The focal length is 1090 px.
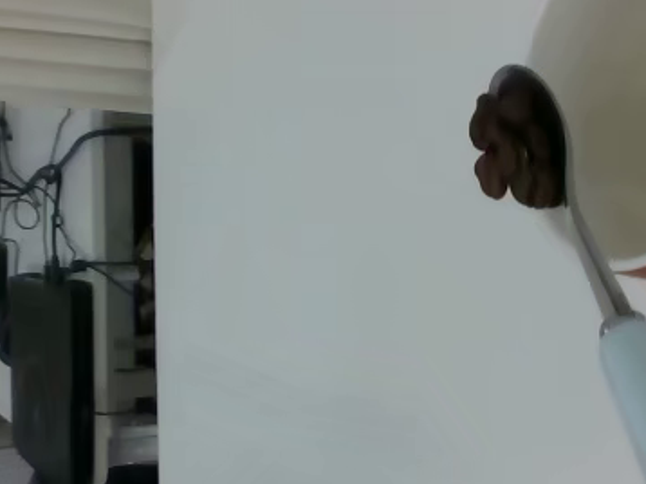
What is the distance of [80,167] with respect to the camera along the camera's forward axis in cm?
126.4

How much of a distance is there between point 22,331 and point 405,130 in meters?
1.022

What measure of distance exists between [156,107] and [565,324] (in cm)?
46.4

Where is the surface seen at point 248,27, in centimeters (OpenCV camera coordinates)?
(-4.4, -12.4, 64.8)

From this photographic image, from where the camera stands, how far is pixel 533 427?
41.5 cm

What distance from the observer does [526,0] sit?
419 mm

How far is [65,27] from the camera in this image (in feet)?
2.532

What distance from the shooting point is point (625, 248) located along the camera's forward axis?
25.0 centimetres

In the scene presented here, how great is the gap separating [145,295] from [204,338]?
538 millimetres

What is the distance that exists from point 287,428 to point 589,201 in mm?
373

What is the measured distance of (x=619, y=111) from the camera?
26.6 cm

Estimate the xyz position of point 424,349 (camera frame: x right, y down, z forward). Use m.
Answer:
(0.045, 0.047, 0.482)

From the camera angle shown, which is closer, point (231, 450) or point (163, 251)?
point (231, 450)

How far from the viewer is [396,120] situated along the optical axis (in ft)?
1.649

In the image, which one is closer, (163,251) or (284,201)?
(284,201)

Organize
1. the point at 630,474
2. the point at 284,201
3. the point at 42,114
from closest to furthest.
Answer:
the point at 630,474 < the point at 284,201 < the point at 42,114

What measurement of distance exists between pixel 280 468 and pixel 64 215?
783mm

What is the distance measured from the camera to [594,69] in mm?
269

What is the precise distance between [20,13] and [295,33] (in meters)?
0.249

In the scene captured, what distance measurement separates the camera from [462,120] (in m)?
0.455

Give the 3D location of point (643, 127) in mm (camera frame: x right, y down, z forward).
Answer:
(74, -26, 261)

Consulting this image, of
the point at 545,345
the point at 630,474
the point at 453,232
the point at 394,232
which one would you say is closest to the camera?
the point at 630,474

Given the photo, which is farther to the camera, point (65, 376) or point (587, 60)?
point (65, 376)
